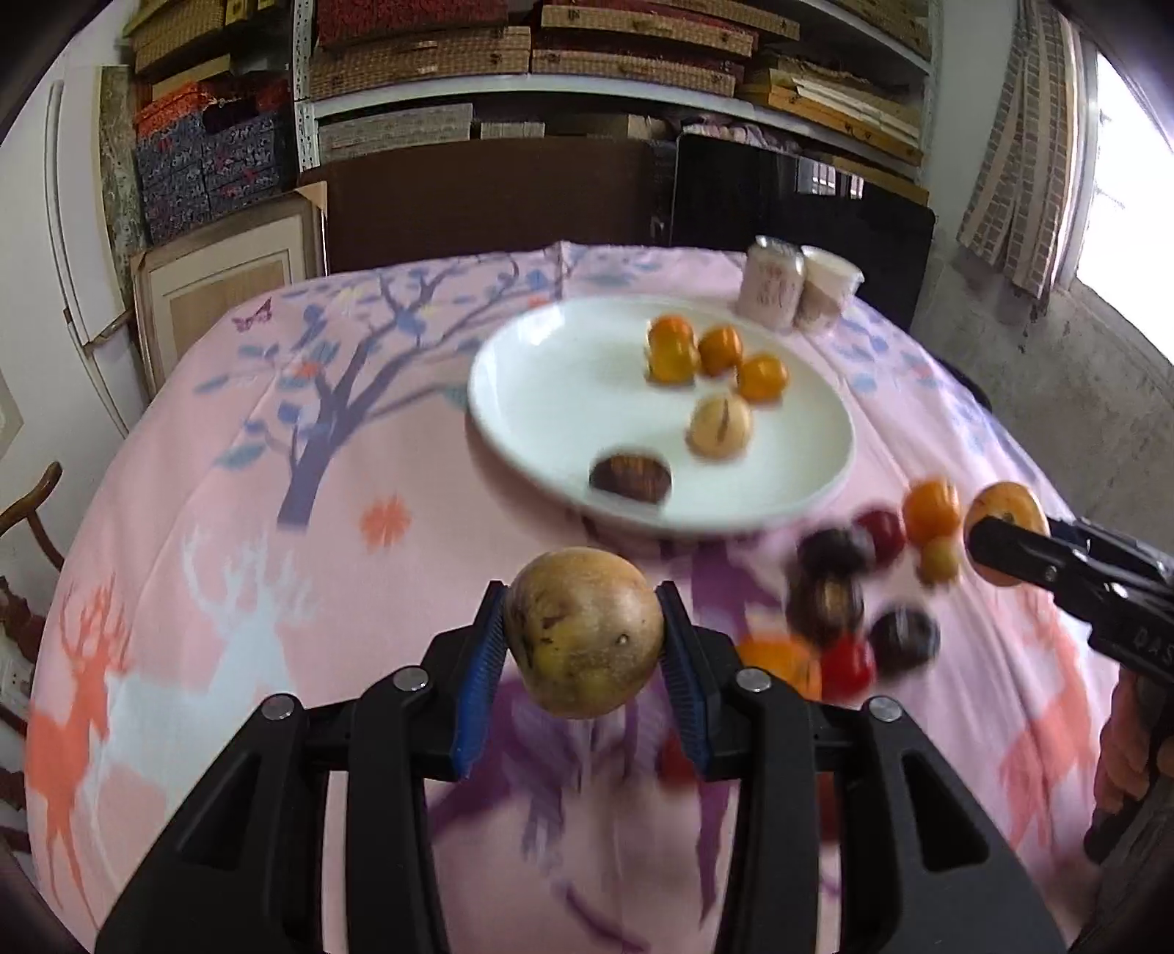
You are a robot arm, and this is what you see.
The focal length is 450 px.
To check whether a tray fits between them, you run a ruler from the brownish-yellow round fruit at x=585, y=624 toward the paper cup at x=833, y=279. Which way in the picture does it point, right or left? Right.
Panning which way, right or left, would bring the paper cup at x=833, y=279 through the centre of the view before it exits? Right.
Applying a synthetic depth-of-field filter focused right near the lens, which would lose more detail, the paper cup at x=833, y=279 or the brownish-yellow round fruit at x=585, y=624? The paper cup.
